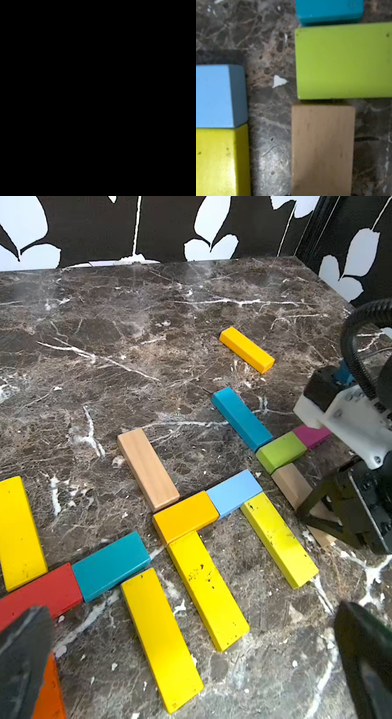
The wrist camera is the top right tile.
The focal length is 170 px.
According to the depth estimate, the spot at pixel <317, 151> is 8 centimetres from the camera.
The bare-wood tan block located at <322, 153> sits 8 centimetres from the camera.
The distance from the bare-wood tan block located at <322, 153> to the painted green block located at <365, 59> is 4 centimetres.
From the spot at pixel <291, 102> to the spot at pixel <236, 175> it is 4 centimetres.
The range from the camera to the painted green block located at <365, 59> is 7 centimetres.
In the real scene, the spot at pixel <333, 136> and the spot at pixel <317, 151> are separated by 1 centimetre, point to point.
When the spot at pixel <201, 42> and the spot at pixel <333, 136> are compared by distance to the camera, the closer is the spot at pixel <333, 136>.
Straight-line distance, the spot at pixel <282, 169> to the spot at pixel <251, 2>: 9 centimetres.
